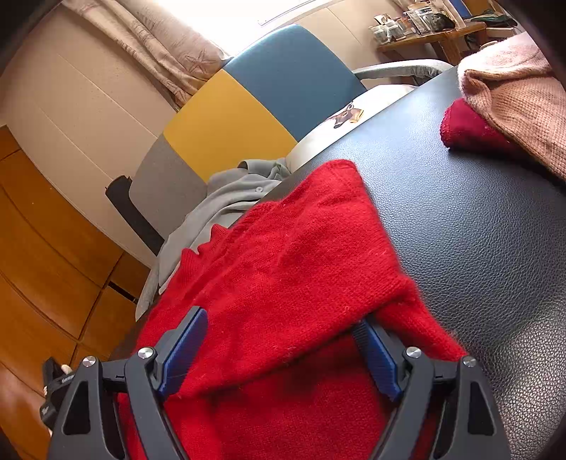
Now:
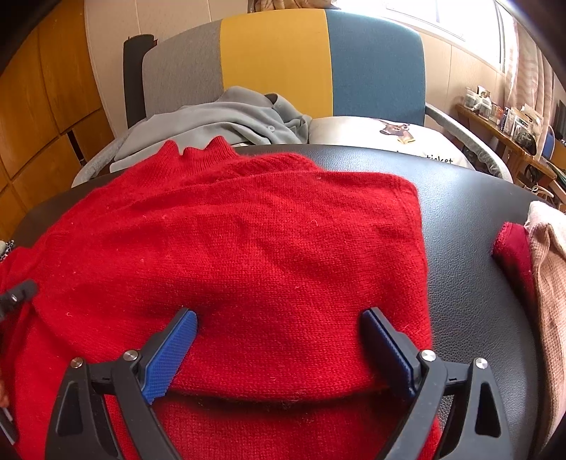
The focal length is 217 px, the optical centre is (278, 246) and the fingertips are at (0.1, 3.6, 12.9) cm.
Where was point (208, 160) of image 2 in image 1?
[214, 246]
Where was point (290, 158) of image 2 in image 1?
[262, 206]
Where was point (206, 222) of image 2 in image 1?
[228, 278]
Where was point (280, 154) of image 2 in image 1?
[254, 208]
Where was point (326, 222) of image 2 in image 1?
[293, 229]
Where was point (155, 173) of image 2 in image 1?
[186, 276]
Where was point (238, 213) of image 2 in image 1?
[243, 260]
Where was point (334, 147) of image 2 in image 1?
[302, 167]
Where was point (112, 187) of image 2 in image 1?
[163, 302]
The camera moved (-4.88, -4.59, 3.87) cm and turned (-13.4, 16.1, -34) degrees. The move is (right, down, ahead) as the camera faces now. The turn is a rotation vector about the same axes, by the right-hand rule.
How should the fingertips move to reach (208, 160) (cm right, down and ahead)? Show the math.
Match in image 1: (214, 246)
Lens distortion: too large to triangulate
Estimated depth ≈ 22.7 cm
Right of the camera ≈ -8.1 cm
Down from the camera ≈ -9.9 cm
Offset = (right, down, depth) - fingertips = (-8.1, -9.9, 22.7) - (0.1, 3.6, 12.9) = (-8.2, -13.5, 9.8) cm
Between the fingers? no
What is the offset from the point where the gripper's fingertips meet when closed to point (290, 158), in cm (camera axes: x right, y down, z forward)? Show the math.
Match in image 1: (262, 206)
Lens distortion: small
Corrected for the turn = (262, 206) rotated by (13.4, -16.1, 34) degrees = (243, 128)
Shift in x = 243 - 290 = -47 px
Pixels from centre = 243 - 278 = -35 px
Depth = (focal length * move right - pixels from centre * move ahead) / shift = (217 * (-4.88) - (-35) * 3.87) / (-47) = (-1058.96 - (-135.45)) / (-47) = -923.51 / (-47) = 19.6 cm
Right of the camera ≈ 1.1 cm
Down from the camera ≈ -8.4 cm
Offset = (right, down, depth) - fingertips = (1.1, -8.4, 19.6) - (0.1, 3.6, 12.9) = (1.0, -12.0, 6.7) cm
Between the fingers? no
